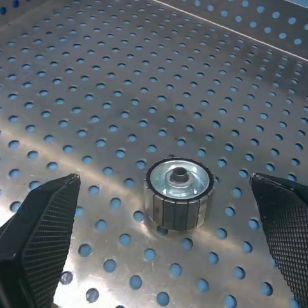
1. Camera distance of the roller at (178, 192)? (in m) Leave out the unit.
0.158
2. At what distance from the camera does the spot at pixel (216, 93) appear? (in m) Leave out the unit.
0.269
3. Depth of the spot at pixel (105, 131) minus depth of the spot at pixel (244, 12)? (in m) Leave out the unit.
-0.100
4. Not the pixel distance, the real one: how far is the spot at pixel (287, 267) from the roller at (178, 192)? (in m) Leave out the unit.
0.082
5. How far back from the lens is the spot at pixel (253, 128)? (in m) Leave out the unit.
0.249
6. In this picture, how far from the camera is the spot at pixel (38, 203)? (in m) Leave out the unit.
0.071
